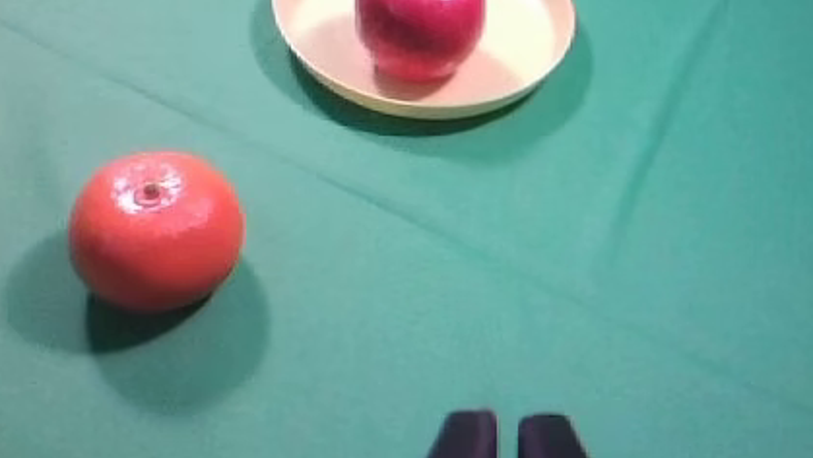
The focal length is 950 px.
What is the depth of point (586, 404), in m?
0.446
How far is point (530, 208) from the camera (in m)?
0.518
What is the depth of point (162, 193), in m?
0.414
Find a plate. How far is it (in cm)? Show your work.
Position in the image: (530, 14)
Opposite edges: (274, 17), (575, 17)
Size in pixels = 575 − 274 = 301 px
True size ≈ 18.4 cm
Distance = focal length × true size ÷ size in pixels = 950 × 18.4 ÷ 301 = 58.1 cm
